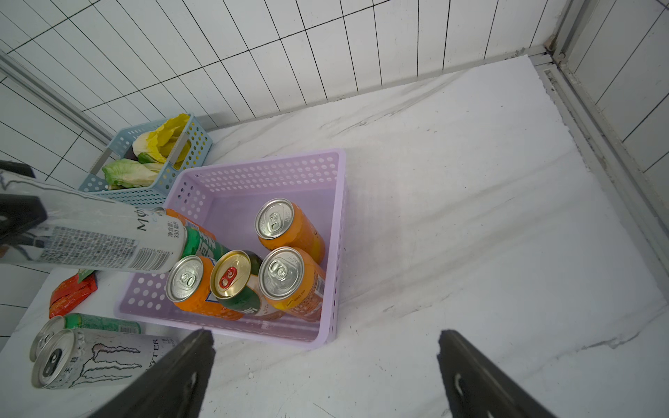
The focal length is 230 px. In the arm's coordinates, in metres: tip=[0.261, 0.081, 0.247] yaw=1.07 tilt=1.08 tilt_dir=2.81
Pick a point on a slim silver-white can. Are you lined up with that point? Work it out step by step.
Slim silver-white can: pixel (98, 235)
Where the gripper would land, going straight down: (384, 366)
Gap right in the image ≈ -0.253 m
Gap up in the image ≈ 0.098 m
Image right, in the arm's axes = (cos(yaw), sin(yaw)) = (cos(1.07), sin(1.07)) = (0.480, 0.877)
Image up, in the arm's axes = (-sin(yaw), cos(yaw)) = (-0.877, 0.480)
Move = gap right × image right + gap up × image up = -0.253 × (0.480, 0.877) + 0.098 × (-0.877, 0.480) = (-0.207, -0.175) m
New position = tip + move = (0.261, 0.081) + (-0.207, -0.175) = (0.054, -0.094) m
Length of the move = √((-0.207)² + (-0.175)²) = 0.271 m
Lined up (within 0.02 m)? 0.271 ≥ 0.02, so no
